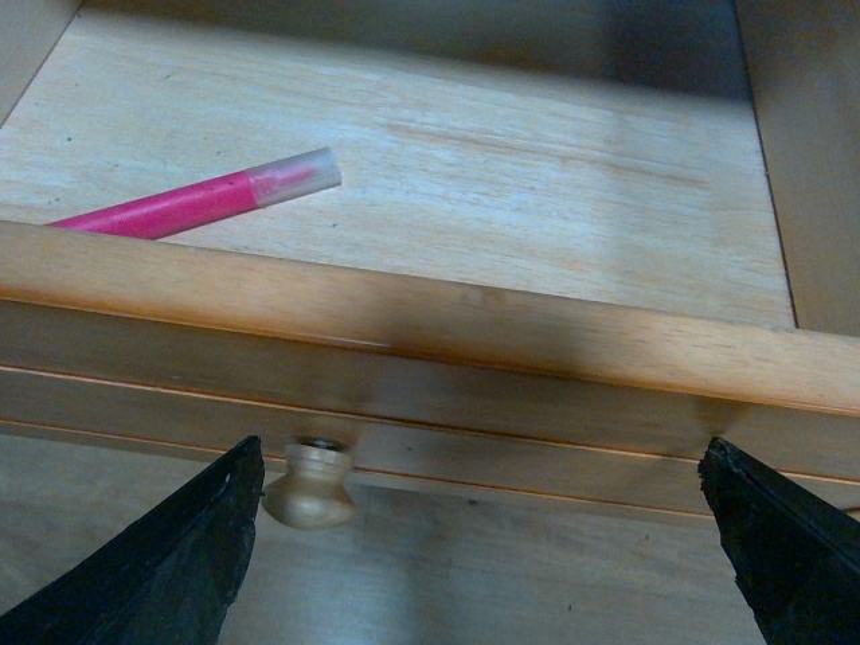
Input: How far do I need to slide sideways to line up with the open drawer seen at (402, 320) (centimeters)?
Output: 1.2 left
Input: Find the left/right offset of the knob seen at (311, 488) relative to the tips of the gripper. Measure in centimeters.
Output: 3.4 left
Input: 5 cm forward along the gripper axis — would that still leave it short of the pink marker seen at (200, 203)?
Output: Yep.
Input: Vertically, in the tool's frame, how far is it from the tool tip's line to the knob seen at (311, 488) (centimeters)?
Output: 1.7 down
Input: Gripper aimed at the pink marker seen at (200, 203), within 3.8 cm?
Output: Nope.
Input: how far ahead of the gripper tips is the knob seen at (311, 488) along its axis
Measure in centimeters.
Output: 0.6
